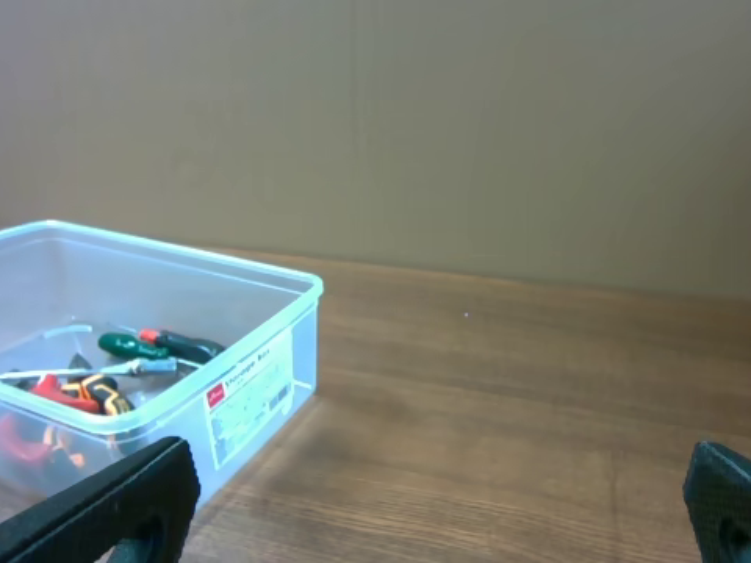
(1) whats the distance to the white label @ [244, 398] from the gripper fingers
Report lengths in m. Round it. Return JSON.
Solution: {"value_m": 0.25}
